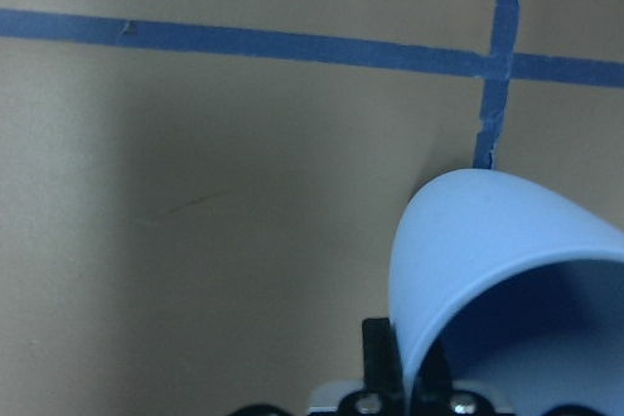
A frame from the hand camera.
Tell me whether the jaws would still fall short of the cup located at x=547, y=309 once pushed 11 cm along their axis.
No
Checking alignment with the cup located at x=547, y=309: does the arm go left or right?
Right
